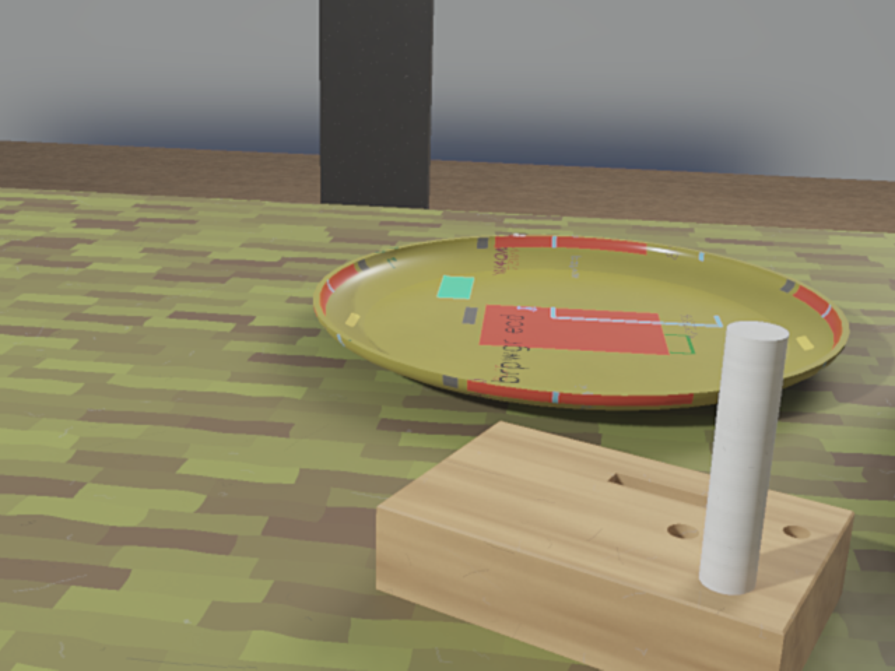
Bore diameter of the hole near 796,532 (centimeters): 0.6 centimetres
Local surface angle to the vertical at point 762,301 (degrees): 69°
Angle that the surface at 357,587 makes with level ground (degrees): 0°
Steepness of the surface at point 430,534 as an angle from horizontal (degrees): 90°
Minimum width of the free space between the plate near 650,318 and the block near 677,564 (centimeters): 3.9 centimetres
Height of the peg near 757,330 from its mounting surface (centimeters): 4.9 centimetres
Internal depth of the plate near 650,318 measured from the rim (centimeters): 1.0 centimetres
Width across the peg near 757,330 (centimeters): 1.0 centimetres
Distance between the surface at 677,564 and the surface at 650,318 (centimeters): 20.9 centimetres
